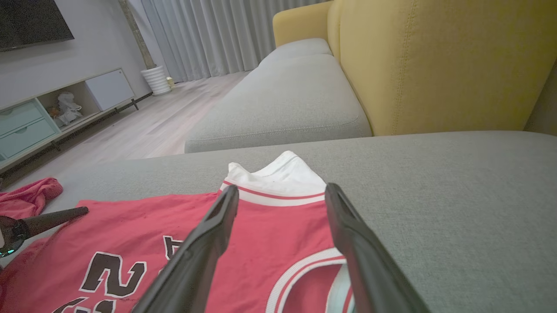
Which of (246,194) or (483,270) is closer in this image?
(483,270)

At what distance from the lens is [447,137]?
36.2 cm

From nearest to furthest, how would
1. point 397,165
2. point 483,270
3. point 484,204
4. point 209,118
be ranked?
point 483,270 < point 484,204 < point 397,165 < point 209,118

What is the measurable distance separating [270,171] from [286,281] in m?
0.17

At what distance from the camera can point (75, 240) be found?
26.9 cm

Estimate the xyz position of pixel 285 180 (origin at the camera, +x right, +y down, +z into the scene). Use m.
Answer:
(0.010, 0.009, 0.298)

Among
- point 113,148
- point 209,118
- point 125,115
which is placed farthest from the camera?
point 125,115

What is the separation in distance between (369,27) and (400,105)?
0.928 feet

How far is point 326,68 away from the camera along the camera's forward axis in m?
1.02

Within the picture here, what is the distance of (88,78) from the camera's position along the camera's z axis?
205.8 cm

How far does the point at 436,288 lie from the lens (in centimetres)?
16.8

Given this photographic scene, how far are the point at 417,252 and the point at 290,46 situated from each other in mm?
2313

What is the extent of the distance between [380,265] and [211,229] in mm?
59

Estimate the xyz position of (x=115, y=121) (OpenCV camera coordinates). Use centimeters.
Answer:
(-186.1, -59.6, 239.8)

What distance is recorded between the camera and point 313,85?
0.78 metres

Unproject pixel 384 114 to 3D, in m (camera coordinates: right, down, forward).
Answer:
(0.259, -0.147, 0.520)

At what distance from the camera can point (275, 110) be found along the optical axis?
2.095 feet

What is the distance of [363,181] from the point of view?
282mm

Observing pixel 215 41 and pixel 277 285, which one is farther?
pixel 215 41

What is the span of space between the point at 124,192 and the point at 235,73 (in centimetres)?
364.2

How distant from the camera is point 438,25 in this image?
362 mm

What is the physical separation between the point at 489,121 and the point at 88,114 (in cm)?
311.3

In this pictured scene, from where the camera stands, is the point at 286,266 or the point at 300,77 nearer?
the point at 286,266
